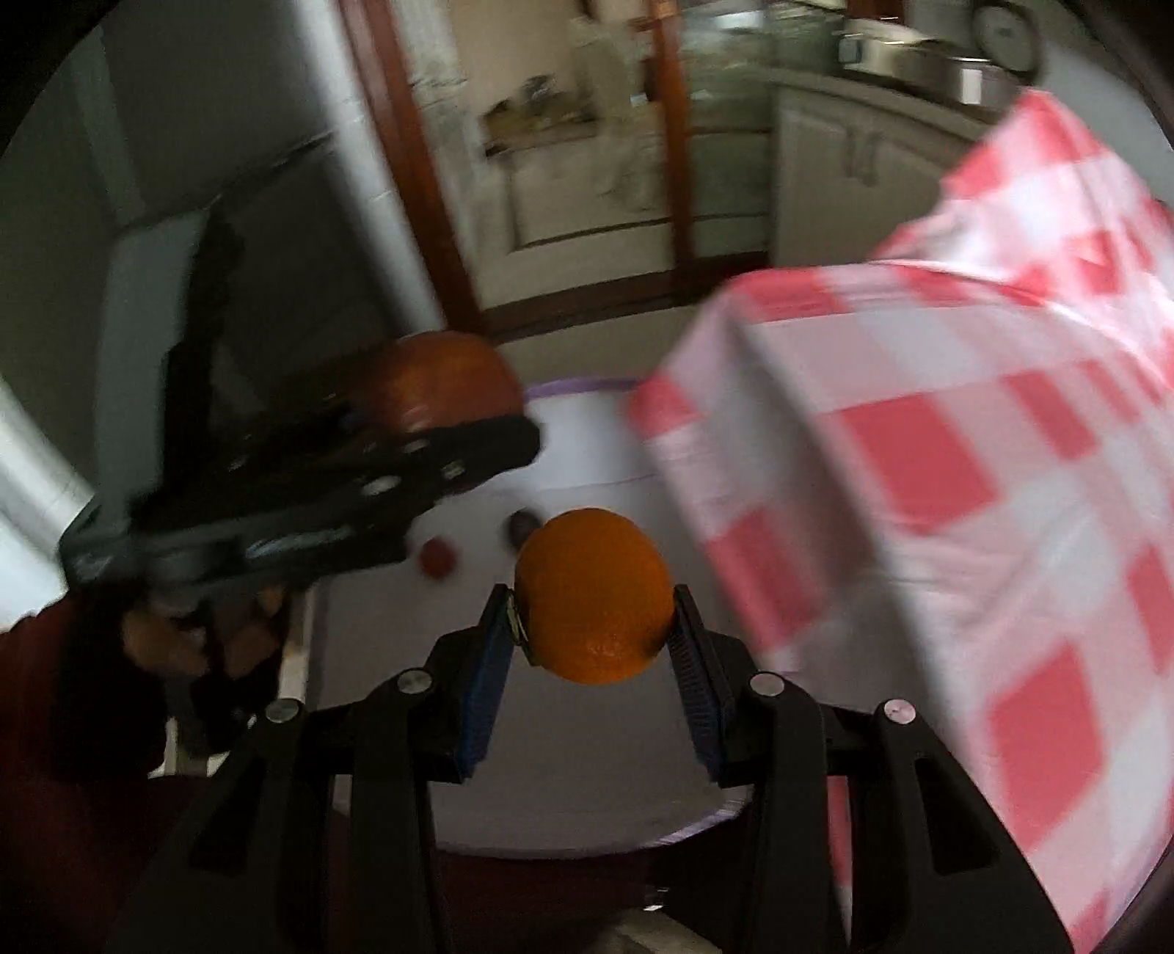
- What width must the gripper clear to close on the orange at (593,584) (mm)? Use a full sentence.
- A grasp on the orange at (593,584) requires a jaw opening of about 38 mm.
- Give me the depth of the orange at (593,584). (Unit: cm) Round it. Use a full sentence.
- From the viewpoint of this photo, the orange at (593,584) is 10 cm away.
